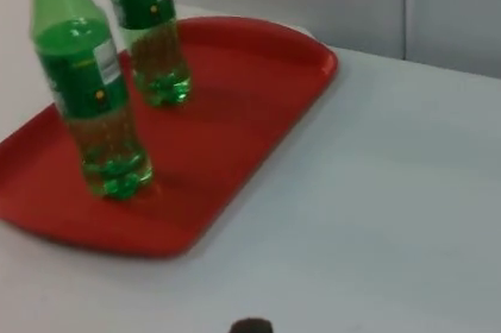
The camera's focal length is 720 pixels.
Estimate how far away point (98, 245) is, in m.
0.608
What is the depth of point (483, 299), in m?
0.547
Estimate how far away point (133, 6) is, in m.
0.705
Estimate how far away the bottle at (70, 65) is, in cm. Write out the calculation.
Physical size ≈ 5.7 cm
Endpoints: (46, 75), (114, 50)
Size in the image = sqrt((114 - 46)^2 + (75 - 50)^2) = 72 px
Distance from the camera = focal length * physical size / size in the image = 720 * 5.7 / 72 = 57.0 cm
